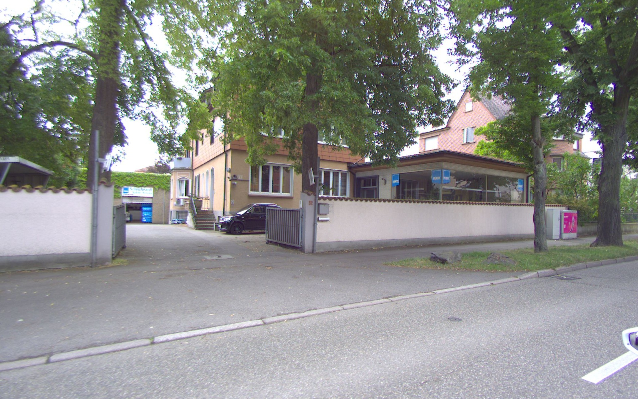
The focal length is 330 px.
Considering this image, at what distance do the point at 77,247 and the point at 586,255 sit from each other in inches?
556

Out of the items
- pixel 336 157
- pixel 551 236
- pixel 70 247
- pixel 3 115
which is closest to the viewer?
pixel 70 247

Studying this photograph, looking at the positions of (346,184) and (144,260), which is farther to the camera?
(346,184)

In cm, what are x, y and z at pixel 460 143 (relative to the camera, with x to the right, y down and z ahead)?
(1385, -554, 3251)

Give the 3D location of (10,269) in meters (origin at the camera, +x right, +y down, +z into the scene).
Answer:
(-6.46, 1.34, 6.79)

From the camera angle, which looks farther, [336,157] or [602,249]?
[336,157]

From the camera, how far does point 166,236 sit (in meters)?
13.4

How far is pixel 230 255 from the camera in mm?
9019

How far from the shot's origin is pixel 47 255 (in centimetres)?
722

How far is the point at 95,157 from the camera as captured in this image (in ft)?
24.6

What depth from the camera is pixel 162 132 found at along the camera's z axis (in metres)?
13.4

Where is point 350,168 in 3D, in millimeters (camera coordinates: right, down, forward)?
(2050, -2272, 22839)

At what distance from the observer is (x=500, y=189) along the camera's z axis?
21.0 meters

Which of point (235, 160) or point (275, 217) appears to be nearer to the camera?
point (275, 217)

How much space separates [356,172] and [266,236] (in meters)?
11.6

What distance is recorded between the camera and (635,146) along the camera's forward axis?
1961 cm

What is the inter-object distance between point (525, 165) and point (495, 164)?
9.30 m

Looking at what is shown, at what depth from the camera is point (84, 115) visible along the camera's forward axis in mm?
9858

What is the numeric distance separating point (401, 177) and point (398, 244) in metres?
14.5

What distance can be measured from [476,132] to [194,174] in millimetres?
23326

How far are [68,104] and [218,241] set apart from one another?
636 centimetres

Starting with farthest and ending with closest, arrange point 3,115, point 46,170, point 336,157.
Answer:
point 336,157, point 46,170, point 3,115

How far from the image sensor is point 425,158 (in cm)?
1796
